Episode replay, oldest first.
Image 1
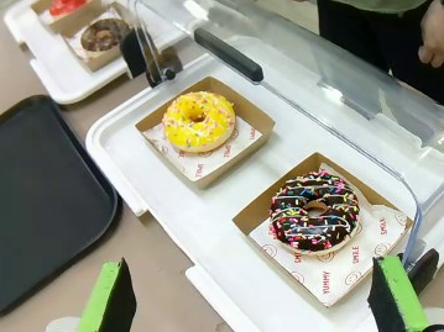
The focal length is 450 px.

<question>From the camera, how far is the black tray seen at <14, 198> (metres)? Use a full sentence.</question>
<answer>Measured from the camera, the black tray seen at <14, 198> is 0.606 metres away.</answer>
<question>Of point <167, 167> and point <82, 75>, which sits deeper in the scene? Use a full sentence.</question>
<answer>Given point <167, 167> and point <82, 75>, the farther one from the lens is point <82, 75>.</answer>
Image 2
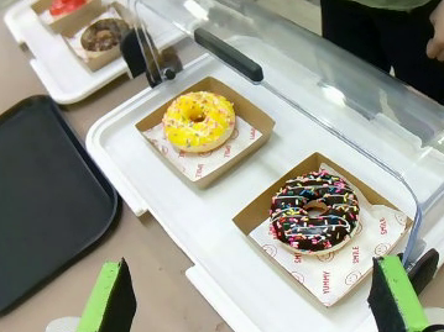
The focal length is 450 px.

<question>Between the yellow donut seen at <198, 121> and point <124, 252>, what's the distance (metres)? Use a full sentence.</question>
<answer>Measured in 3D, the distance from the yellow donut seen at <198, 121> to point <124, 252> is 0.195 metres.</answer>
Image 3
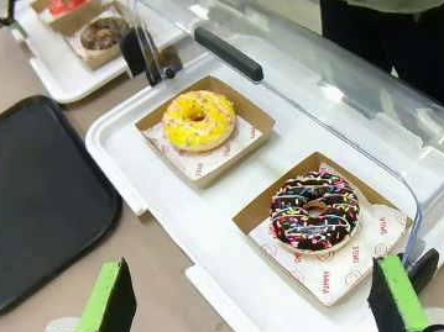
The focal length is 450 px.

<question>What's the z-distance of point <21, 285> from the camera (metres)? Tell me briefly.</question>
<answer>The picture puts point <21, 285> at a depth of 0.516 metres.</answer>
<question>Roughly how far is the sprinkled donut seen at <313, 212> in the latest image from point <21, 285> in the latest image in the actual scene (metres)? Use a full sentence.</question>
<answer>distance from the sprinkled donut seen at <313, 212> in the latest image to point <21, 285> in the latest image is roughly 0.368 metres</answer>
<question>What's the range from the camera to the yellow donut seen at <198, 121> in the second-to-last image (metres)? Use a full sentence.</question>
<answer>The z-distance from the camera to the yellow donut seen at <198, 121> in the second-to-last image is 0.587 metres.</answer>
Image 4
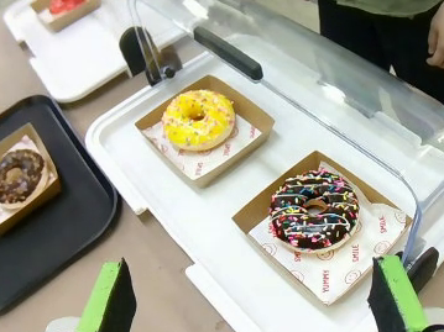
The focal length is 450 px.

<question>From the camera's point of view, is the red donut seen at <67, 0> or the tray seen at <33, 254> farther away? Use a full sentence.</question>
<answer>Of the tray seen at <33, 254> and the red donut seen at <67, 0>, the one with the larger depth is the red donut.</answer>
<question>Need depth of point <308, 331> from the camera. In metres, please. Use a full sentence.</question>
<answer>As far as I can tell, point <308, 331> is 0.411 metres from the camera.</answer>
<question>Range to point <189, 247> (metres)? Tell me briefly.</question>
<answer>Measured from the camera, point <189, 247> is 0.494 metres away.</answer>
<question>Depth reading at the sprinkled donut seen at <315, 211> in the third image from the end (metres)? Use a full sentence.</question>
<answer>The camera sees the sprinkled donut seen at <315, 211> in the third image from the end at a depth of 0.448 metres.</answer>
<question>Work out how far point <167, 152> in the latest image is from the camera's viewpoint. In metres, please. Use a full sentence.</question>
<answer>The picture puts point <167, 152> in the latest image at a depth of 0.584 metres.</answer>
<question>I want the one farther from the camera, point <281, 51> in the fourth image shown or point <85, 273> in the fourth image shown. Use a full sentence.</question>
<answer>When point <281, 51> in the fourth image shown and point <85, 273> in the fourth image shown are compared by camera distance, the farther is point <85, 273> in the fourth image shown.</answer>
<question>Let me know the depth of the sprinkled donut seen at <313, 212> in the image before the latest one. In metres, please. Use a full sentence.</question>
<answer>From the lens, the sprinkled donut seen at <313, 212> in the image before the latest one is about 0.446 metres away.</answer>
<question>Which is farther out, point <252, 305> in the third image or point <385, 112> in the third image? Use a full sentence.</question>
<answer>For point <252, 305> in the third image versus point <385, 112> in the third image, the deeper object is point <252, 305> in the third image.</answer>
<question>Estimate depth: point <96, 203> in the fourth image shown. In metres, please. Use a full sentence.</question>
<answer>From where the picture was taken, point <96, 203> in the fourth image shown is about 0.568 metres away.</answer>
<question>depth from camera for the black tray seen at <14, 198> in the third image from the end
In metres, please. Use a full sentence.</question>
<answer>From where the picture was taken, the black tray seen at <14, 198> in the third image from the end is about 0.608 metres away.</answer>
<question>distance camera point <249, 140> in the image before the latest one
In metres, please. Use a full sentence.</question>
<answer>As far as I can tell, point <249, 140> in the image before the latest one is 0.568 metres from the camera.</answer>
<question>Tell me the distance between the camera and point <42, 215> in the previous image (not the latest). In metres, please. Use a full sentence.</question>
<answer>In camera coordinates, point <42, 215> in the previous image (not the latest) has a depth of 0.576 metres.</answer>
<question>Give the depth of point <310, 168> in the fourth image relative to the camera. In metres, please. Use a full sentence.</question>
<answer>Seen from the camera, point <310, 168> in the fourth image lies at a depth of 0.502 metres.</answer>
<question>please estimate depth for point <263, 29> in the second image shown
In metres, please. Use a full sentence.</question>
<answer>The depth at point <263, 29> in the second image shown is 0.453 metres.</answer>
